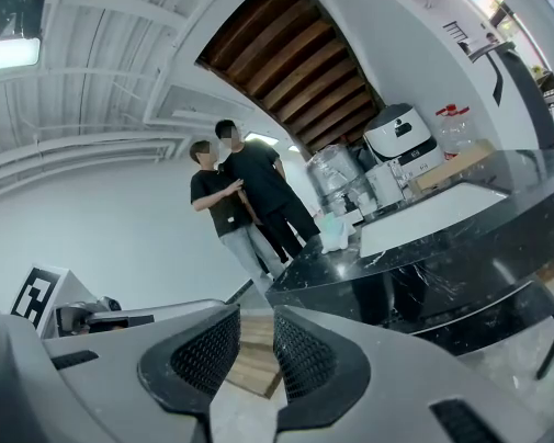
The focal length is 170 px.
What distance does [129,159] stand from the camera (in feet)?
4.775

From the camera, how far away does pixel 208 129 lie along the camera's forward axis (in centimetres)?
206.7

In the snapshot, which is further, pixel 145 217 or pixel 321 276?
pixel 145 217

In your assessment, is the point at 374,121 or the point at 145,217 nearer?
the point at 374,121

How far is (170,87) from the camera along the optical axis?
3.757 ft

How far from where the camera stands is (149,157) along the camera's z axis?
166.4 cm

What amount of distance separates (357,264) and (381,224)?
0.881 feet

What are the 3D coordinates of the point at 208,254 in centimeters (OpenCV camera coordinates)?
(-94.0, 47.0, 215.9)

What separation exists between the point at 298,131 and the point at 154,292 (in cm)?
276.7

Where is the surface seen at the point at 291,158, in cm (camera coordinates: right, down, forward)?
(34.8, -146.3, 373.8)

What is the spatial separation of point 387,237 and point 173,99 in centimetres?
233.6

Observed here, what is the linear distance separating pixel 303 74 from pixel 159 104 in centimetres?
156.7

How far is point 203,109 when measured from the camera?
6.184 feet

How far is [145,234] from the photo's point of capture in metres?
1.583

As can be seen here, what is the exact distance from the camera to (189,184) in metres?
2.163

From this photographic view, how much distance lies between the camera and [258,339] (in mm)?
1223

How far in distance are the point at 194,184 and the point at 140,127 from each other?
1241 mm

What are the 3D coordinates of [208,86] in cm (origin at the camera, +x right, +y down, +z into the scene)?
(-69.7, -148.3, 141.1)

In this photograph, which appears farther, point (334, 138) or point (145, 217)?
point (334, 138)

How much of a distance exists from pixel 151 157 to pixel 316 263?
2.283 m

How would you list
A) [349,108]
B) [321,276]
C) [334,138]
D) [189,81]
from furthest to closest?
[334,138] > [349,108] > [189,81] > [321,276]

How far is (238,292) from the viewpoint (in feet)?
7.794

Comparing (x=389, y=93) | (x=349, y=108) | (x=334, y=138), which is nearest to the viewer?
(x=389, y=93)
